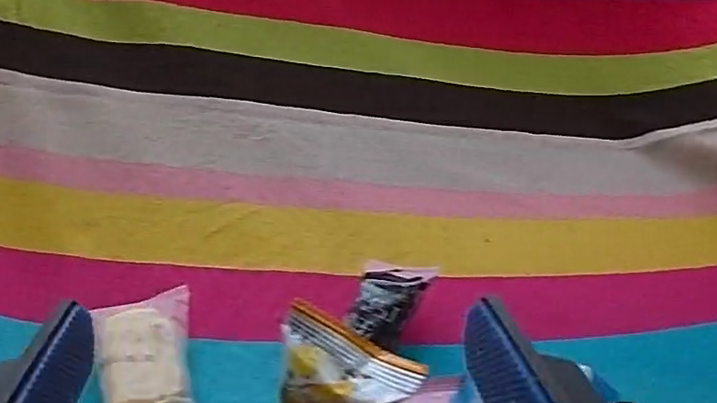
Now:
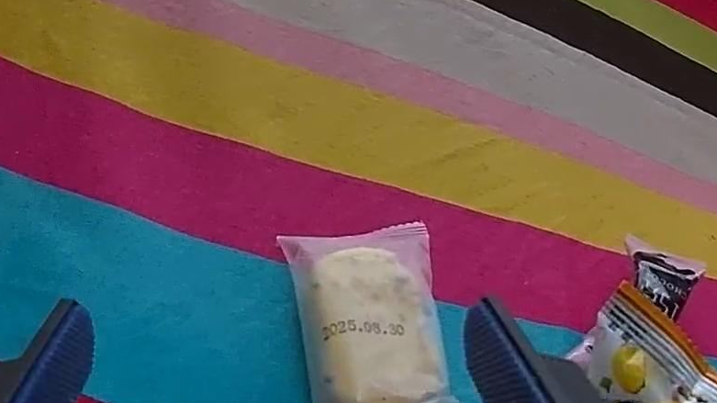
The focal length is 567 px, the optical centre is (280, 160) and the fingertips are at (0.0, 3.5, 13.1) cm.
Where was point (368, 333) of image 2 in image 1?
[128, 363]
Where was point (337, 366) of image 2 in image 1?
[107, 388]
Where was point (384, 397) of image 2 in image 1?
out of view
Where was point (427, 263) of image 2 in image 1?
[183, 312]
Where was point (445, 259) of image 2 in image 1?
[205, 307]
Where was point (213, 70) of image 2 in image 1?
[41, 205]
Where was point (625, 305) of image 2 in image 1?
[299, 315]
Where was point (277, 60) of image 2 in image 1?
[85, 188]
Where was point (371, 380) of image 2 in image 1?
[129, 393]
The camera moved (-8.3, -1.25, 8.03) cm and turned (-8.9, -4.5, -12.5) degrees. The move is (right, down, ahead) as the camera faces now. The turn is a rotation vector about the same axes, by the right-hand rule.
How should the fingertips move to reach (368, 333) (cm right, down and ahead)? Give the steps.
Same point in image 1: (128, 363)
Lens distortion: too large to triangulate
Depth ≈ 15.1 cm
Right of the camera ≈ 2.4 cm
Down from the camera ≈ 4.8 cm
From the fingertips = (right, down, depth) - fingertips = (2.4, 4.8, 15.1) - (0.0, 3.5, 13.1) = (2.4, 1.3, 2.0) cm
Would closing now pinch that exact spot? no
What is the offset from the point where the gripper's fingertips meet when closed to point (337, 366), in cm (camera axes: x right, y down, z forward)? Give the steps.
Same point in image 1: (107, 388)
Lens distortion: too large to triangulate
Depth ≈ 14.4 cm
Right of the camera ≈ 1.5 cm
Down from the camera ≈ 5.5 cm
From the fingertips = (right, down, depth) - fingertips = (1.5, 5.5, 14.4) - (0.0, 3.5, 13.1) = (1.5, 2.0, 1.3) cm
Would closing now pinch that exact spot? no
